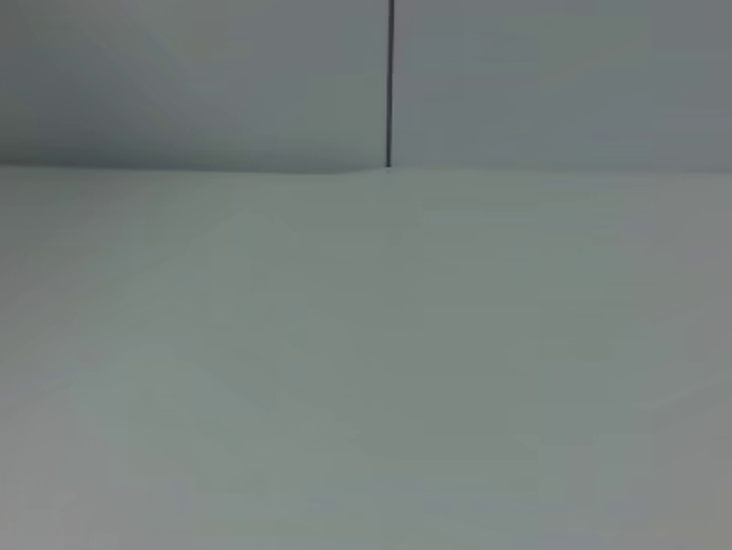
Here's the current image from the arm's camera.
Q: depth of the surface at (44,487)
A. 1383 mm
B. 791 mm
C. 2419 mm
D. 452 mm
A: D
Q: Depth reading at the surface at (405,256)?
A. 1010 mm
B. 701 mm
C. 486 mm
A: B
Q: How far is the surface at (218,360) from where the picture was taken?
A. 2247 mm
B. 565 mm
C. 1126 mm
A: B
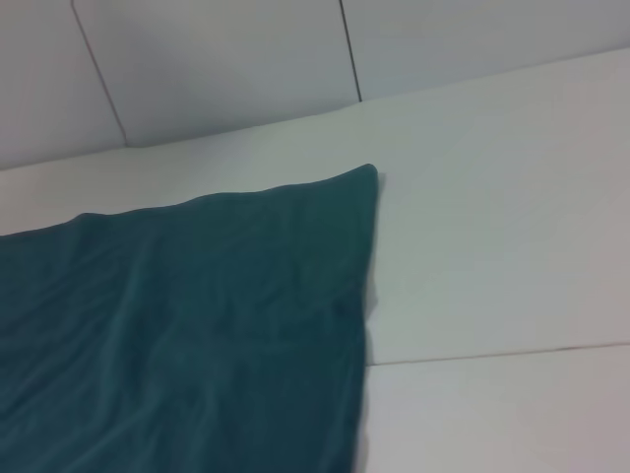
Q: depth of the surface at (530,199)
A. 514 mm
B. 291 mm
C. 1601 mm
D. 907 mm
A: A
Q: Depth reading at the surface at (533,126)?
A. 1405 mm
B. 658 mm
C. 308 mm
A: B
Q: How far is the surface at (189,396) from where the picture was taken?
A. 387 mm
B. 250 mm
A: A
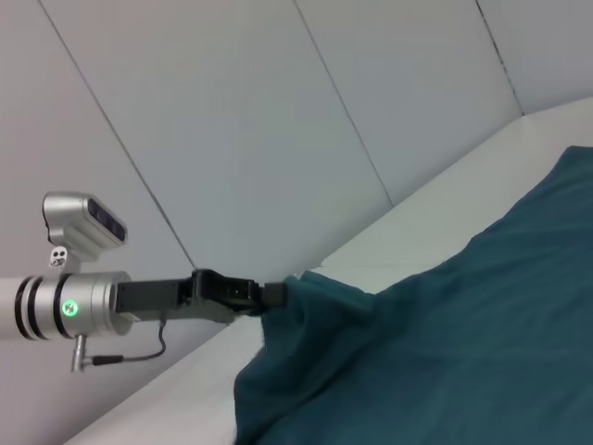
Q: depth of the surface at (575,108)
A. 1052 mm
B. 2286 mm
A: A
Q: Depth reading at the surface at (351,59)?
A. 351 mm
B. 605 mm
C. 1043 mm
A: C
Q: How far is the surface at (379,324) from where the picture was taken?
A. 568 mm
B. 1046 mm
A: A
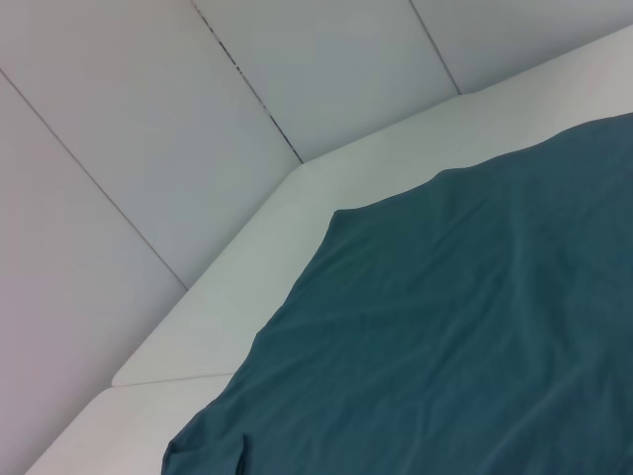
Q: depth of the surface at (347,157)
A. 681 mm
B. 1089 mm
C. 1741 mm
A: B
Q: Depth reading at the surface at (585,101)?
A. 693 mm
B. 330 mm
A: A
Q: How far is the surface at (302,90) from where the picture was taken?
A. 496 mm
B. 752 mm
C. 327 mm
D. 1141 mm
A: D
